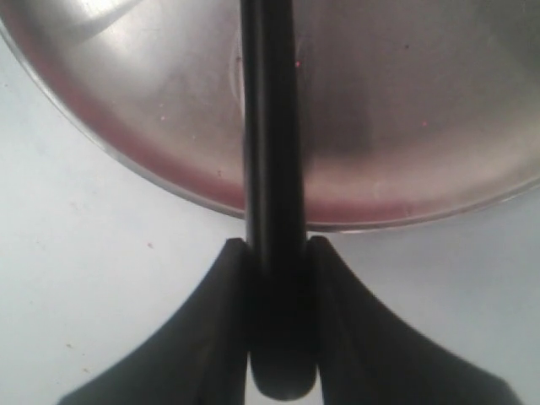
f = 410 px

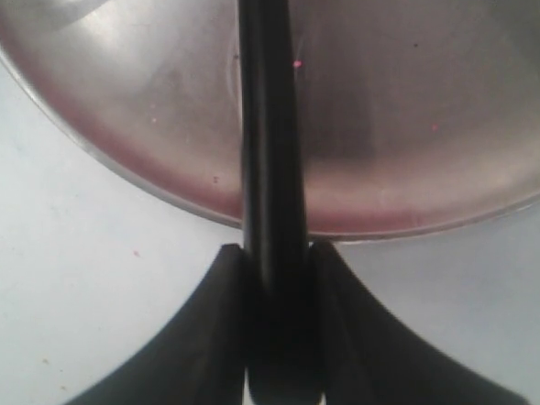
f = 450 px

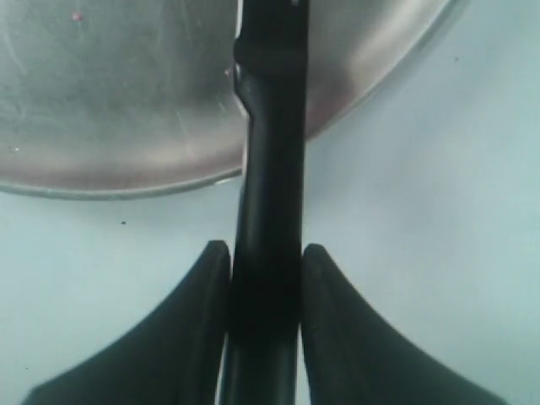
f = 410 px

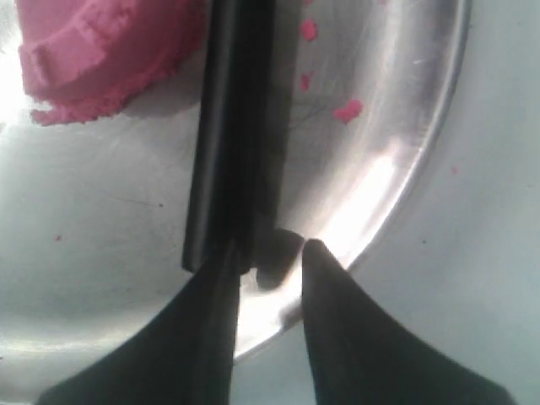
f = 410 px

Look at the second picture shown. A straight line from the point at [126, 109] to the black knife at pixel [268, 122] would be 5.8 cm long.
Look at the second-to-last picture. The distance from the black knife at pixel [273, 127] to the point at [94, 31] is 7.0 cm.
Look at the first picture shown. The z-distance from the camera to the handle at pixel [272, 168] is 12.0 cm.
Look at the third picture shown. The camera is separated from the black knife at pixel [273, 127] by 11.3 cm.
